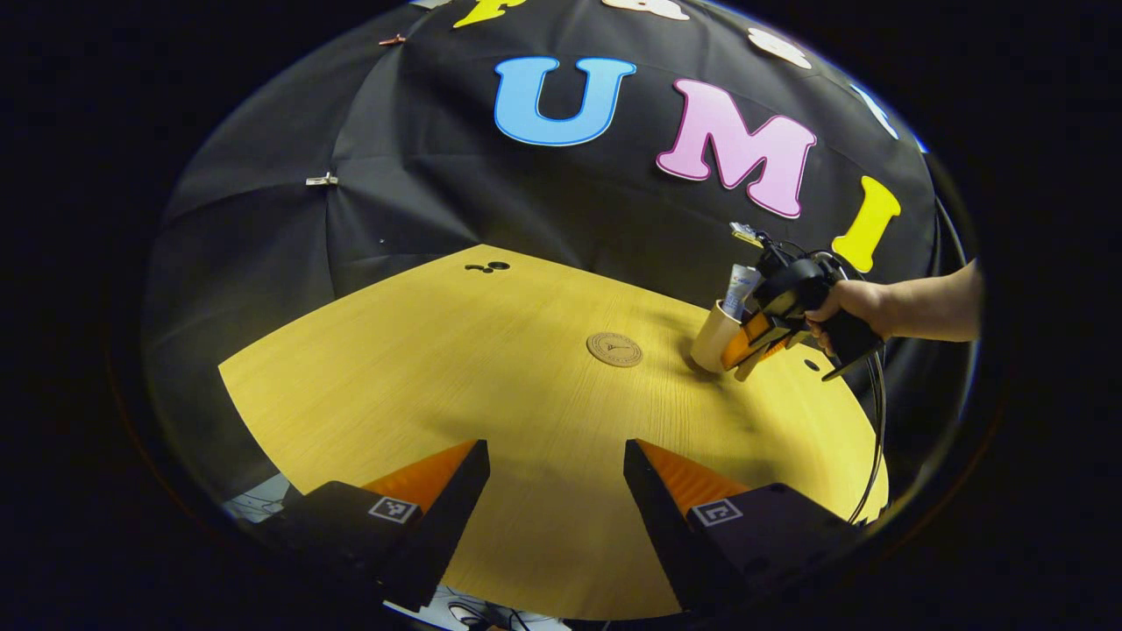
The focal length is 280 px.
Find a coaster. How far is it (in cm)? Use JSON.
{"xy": [614, 347], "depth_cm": 42.3}
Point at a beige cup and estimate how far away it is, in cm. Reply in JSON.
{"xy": [719, 329], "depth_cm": 35.2}
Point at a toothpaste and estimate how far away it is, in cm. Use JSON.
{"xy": [746, 277], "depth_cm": 32.7}
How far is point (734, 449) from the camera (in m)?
0.26
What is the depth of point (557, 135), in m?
0.48
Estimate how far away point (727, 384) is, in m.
0.38
